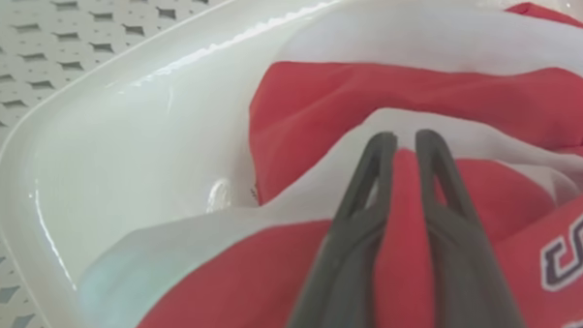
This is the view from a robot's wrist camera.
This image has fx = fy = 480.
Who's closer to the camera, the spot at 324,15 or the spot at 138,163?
The spot at 324,15
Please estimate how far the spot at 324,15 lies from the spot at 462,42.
0.055 metres
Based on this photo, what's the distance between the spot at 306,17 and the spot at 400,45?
0.040 metres
